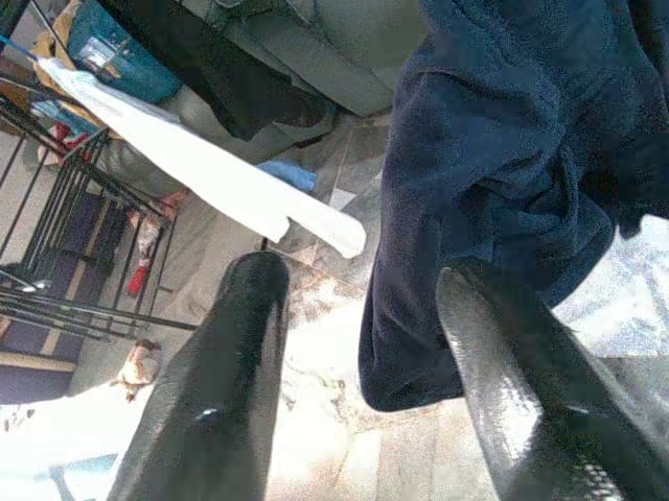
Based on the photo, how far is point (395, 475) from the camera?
2.748ft

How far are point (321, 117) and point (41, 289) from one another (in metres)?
0.82

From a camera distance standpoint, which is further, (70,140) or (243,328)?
(70,140)

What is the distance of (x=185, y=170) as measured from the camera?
770 mm

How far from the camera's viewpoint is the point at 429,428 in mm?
830

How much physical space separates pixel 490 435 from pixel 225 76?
0.88 m

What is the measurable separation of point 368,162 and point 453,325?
1.15 meters

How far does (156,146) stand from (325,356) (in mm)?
615

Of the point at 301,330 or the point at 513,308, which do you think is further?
the point at 301,330

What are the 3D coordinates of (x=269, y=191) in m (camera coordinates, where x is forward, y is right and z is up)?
(0.801, -0.128, 0.108)

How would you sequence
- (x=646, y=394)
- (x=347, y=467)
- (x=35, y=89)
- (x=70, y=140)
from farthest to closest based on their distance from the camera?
(x=70, y=140)
(x=35, y=89)
(x=347, y=467)
(x=646, y=394)

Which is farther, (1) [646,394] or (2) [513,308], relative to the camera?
(1) [646,394]

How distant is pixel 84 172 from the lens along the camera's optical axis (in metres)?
1.51

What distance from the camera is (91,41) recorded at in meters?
1.08

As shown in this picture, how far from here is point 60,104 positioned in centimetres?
132.3

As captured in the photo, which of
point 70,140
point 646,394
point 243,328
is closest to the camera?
point 243,328

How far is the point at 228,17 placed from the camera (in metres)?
0.97

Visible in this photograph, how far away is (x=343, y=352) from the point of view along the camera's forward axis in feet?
3.35

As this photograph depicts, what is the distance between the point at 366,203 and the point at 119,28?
76.2 cm

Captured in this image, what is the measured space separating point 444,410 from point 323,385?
0.32 metres

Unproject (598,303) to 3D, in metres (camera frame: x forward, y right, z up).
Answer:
(0.728, 0.449, -0.093)

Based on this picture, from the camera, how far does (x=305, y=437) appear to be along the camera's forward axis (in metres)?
1.01

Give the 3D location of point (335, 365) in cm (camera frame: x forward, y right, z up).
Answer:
(102.5, -0.6, -28.2)
